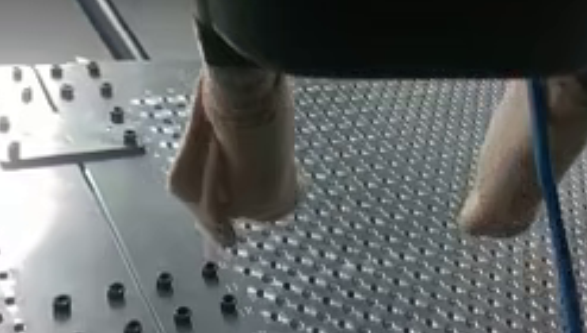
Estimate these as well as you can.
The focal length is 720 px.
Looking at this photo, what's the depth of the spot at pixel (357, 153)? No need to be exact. 63 cm.
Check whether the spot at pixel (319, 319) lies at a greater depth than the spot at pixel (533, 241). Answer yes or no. No.
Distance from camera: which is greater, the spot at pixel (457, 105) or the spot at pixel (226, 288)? The spot at pixel (457, 105).
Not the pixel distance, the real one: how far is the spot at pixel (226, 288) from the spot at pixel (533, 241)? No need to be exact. 27 cm.
